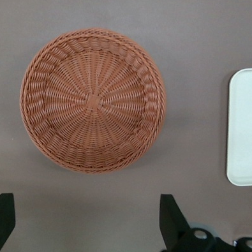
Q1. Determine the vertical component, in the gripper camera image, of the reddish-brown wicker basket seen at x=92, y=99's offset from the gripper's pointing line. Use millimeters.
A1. 29 up

